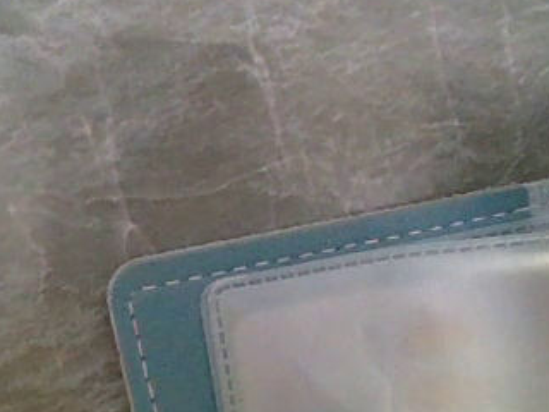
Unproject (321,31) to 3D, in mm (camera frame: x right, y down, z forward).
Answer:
(6, -22, 89)

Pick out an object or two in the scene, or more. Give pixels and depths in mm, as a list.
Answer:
- teal card holder [165, 395]: 91 mm

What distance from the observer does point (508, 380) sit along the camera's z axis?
98 mm

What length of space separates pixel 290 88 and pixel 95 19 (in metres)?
0.026

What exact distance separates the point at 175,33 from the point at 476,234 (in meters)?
0.049

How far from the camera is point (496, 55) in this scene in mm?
94

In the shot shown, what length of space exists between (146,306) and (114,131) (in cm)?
2.3

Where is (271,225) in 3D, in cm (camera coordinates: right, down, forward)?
(0.0, 0.3, 9.1)

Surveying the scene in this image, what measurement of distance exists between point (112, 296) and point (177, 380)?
1.5 centimetres

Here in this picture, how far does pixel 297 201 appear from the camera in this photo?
0.091 metres

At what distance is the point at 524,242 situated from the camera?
3.79 inches

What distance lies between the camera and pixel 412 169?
0.309 ft

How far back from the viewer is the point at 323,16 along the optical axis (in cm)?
8.9

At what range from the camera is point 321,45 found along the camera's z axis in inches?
3.53

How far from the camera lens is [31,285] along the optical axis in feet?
0.281
